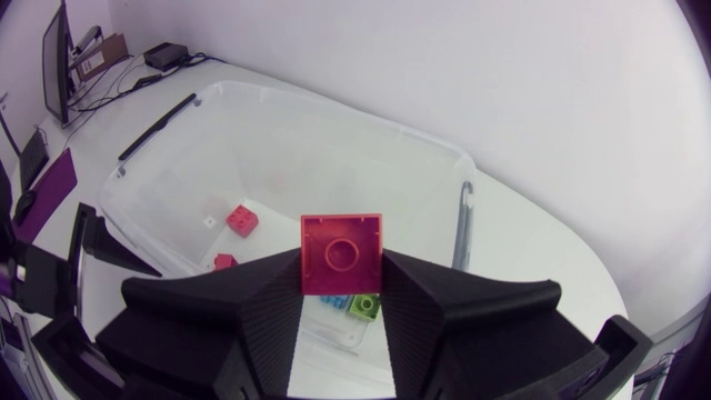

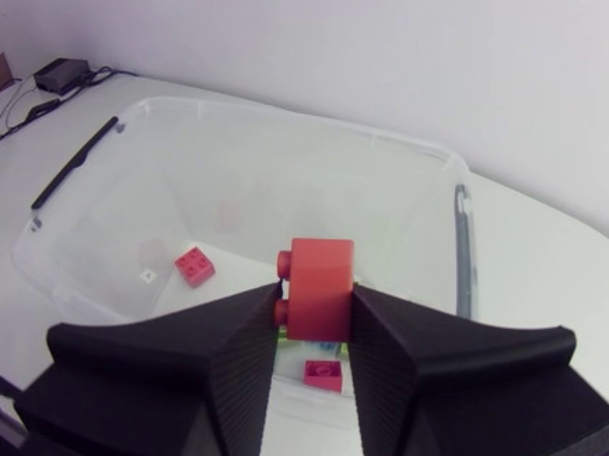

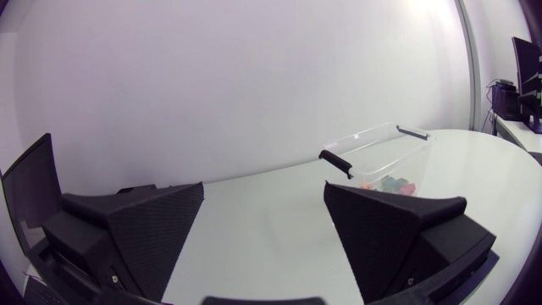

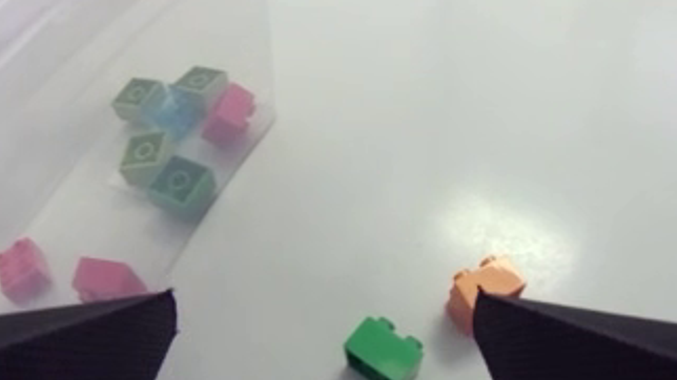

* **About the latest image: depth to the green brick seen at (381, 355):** 0.20 m
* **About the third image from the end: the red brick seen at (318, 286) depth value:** 0.09 m
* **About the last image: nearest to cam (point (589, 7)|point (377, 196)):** Point (377, 196)
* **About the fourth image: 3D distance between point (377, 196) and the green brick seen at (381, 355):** 0.11 m
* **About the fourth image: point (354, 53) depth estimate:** 0.38 m
